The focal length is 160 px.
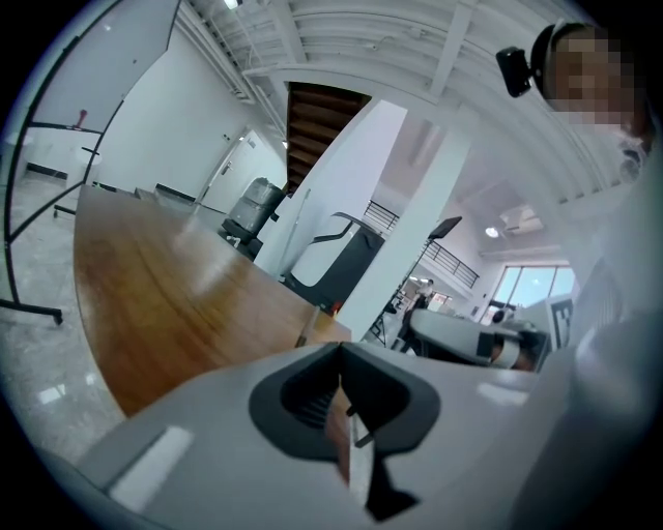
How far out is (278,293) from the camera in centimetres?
53.1

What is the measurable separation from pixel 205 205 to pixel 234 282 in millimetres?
3605

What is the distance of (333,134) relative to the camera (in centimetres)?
189.2

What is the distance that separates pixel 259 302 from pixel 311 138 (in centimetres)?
279.5

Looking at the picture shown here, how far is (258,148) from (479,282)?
31.520 ft

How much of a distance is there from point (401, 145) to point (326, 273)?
482.9 cm

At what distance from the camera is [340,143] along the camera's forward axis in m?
1.21

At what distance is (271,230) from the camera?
4.141 feet

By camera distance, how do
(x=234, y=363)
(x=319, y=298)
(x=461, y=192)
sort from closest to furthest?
(x=234, y=363)
(x=319, y=298)
(x=461, y=192)

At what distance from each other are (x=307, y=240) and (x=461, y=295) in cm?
757.3

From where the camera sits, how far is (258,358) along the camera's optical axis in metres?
0.23

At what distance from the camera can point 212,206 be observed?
286.4cm

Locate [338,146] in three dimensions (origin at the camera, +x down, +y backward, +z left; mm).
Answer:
(-1068, -1211, -40)

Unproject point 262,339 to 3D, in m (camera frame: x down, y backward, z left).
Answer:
(0.153, -0.287, 0.146)

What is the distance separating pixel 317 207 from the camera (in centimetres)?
150.2

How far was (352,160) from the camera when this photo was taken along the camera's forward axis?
157.5 centimetres

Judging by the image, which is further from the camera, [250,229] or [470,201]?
[470,201]

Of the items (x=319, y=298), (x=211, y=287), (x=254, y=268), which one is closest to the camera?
(x=211, y=287)

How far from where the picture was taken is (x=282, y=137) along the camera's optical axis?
294.4 cm

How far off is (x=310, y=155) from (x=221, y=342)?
116.79 inches

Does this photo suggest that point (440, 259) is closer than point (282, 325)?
No

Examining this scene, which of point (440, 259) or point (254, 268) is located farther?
point (440, 259)

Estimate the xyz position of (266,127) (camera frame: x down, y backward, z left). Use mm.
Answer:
(-3118, -2710, 1519)

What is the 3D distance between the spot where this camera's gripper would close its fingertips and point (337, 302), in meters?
1.25

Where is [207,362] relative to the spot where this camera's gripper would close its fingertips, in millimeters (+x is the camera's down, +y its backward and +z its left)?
(86, -54, 187)

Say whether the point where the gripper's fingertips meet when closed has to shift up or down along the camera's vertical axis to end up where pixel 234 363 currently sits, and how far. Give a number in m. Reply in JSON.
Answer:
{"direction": "down", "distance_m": 0.100}

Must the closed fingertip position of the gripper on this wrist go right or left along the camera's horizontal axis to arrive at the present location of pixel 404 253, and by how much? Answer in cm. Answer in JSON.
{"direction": "right", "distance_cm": 42.2}
